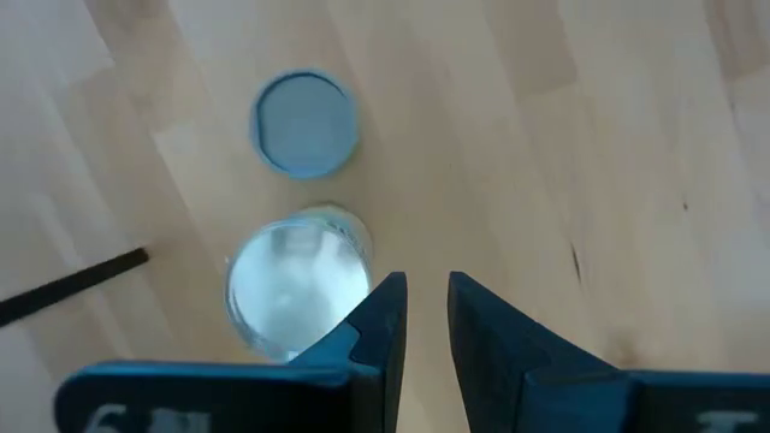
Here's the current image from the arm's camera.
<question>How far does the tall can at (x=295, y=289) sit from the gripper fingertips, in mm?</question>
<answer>88</answer>
